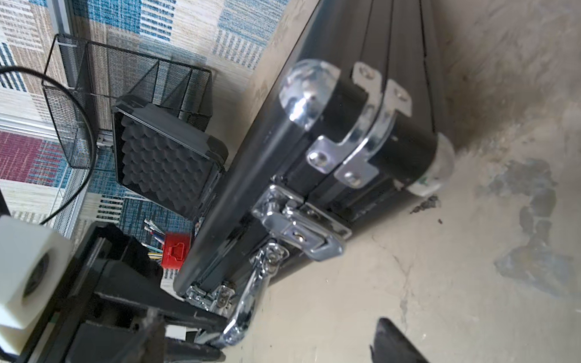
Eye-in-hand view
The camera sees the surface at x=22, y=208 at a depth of 734 millimetres.
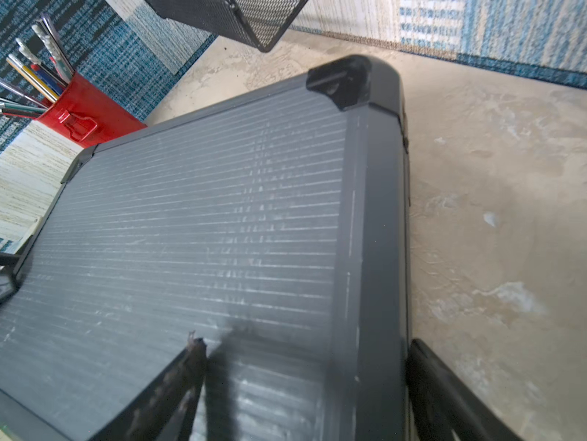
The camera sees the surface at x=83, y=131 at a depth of 399 millimetres.
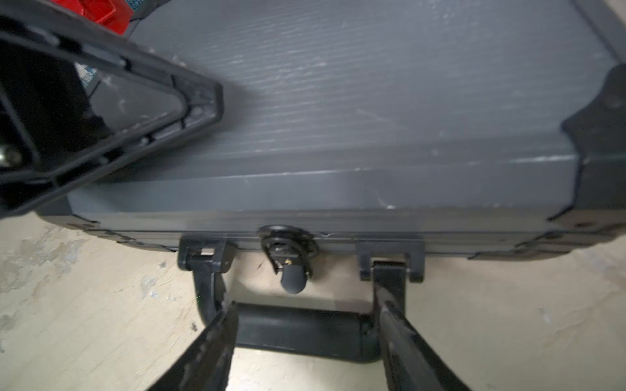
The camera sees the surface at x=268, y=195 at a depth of 84 millimetres.
